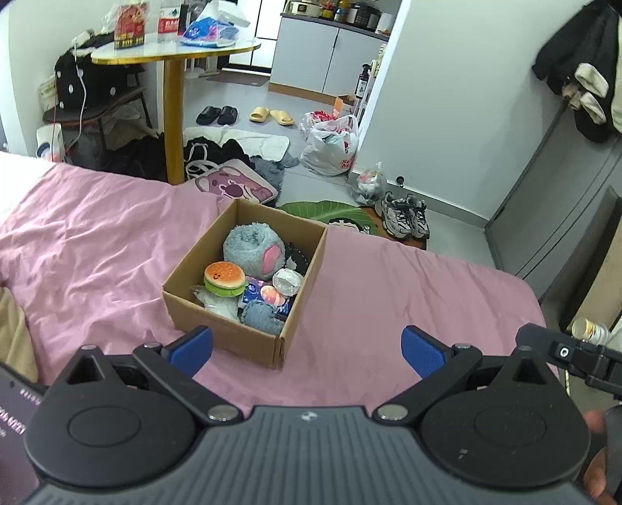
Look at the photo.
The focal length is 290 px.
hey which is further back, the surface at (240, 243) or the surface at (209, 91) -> the surface at (209, 91)
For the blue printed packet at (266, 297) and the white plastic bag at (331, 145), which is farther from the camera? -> the white plastic bag
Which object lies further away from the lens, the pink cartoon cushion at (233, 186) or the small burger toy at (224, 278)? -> the pink cartoon cushion
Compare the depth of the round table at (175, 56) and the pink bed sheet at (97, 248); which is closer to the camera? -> the pink bed sheet
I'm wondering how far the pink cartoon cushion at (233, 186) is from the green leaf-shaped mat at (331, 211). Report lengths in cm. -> 45.2 cm
